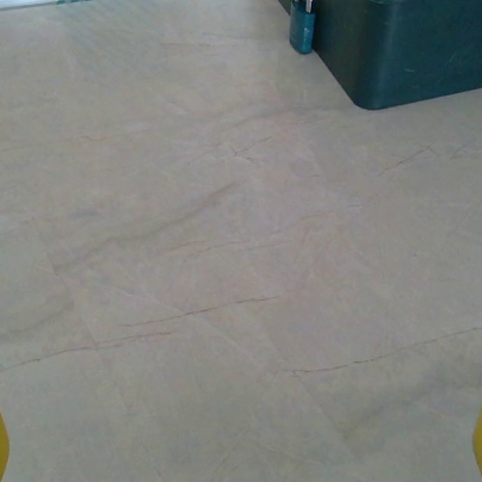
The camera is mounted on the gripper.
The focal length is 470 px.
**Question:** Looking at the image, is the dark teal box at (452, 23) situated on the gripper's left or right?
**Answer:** right

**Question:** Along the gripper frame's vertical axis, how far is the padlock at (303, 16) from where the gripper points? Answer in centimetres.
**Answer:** Shift 7 centimetres up.

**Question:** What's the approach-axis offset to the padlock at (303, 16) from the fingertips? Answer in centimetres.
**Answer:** About 26 centimetres, forward only.

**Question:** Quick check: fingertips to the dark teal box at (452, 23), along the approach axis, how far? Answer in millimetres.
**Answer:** Close to 195 millimetres.

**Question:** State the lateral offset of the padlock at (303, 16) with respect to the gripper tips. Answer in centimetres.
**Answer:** Probably 4 centimetres right.

